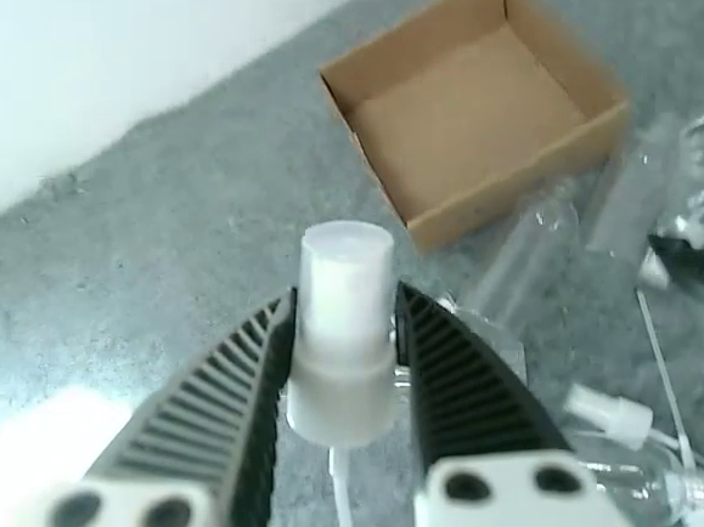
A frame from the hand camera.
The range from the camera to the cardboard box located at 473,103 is 44.0 cm.
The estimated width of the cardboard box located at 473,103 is 17.7 cm.
